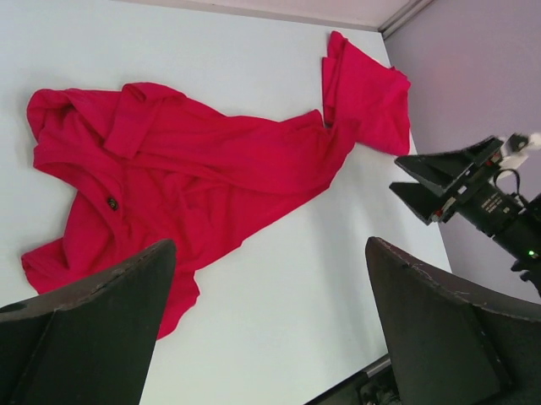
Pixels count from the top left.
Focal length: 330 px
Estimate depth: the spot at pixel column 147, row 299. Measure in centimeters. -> approx. 11.5 cm
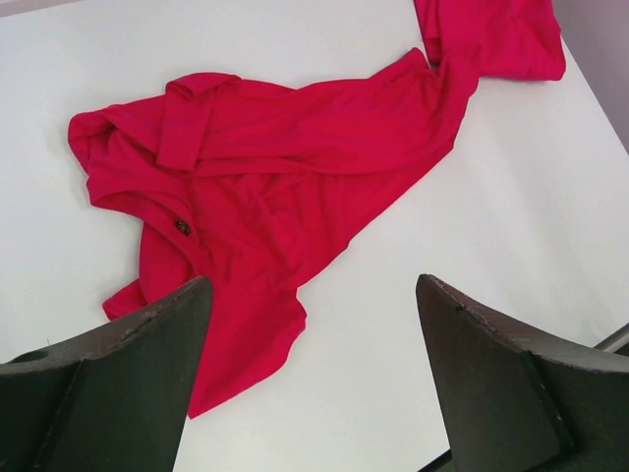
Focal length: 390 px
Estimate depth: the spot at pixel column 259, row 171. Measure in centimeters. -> approx. 46.3 cm
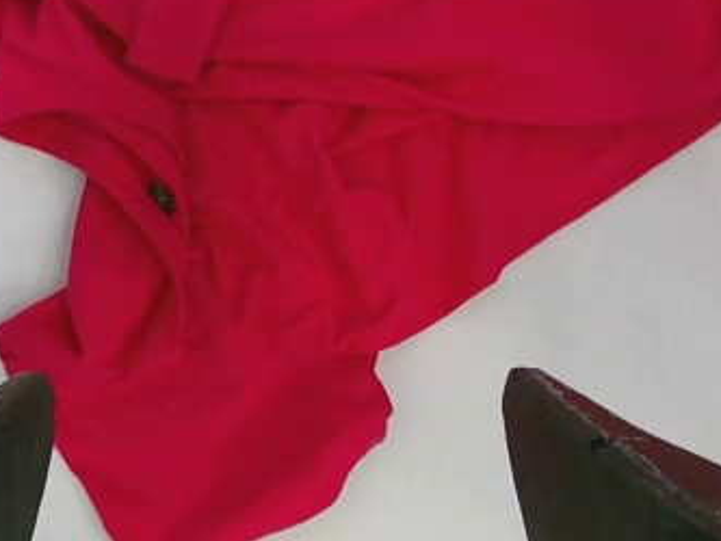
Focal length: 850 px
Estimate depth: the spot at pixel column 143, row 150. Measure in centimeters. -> approx. 45.2 cm
